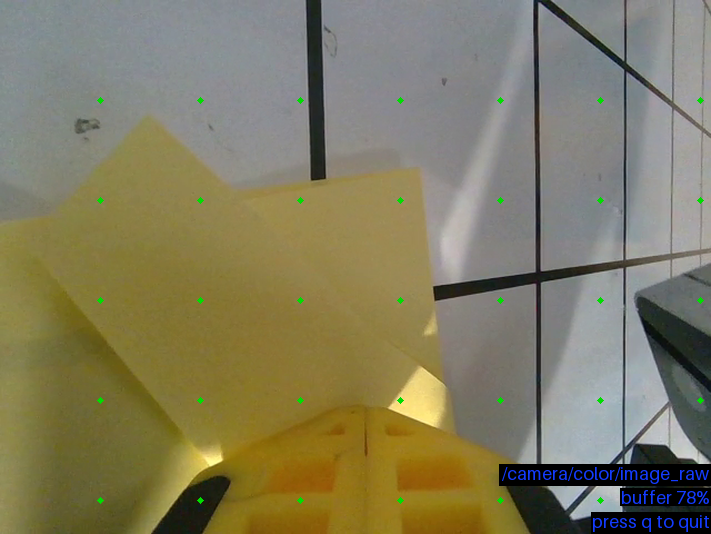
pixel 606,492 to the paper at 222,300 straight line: 23cm
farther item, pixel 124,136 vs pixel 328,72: pixel 328,72
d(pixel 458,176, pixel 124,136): 9cm
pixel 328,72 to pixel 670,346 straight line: 9cm
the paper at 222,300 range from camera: 7cm
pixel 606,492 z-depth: 21cm
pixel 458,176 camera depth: 12cm
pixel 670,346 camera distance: 9cm
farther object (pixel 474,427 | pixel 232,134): pixel 474,427
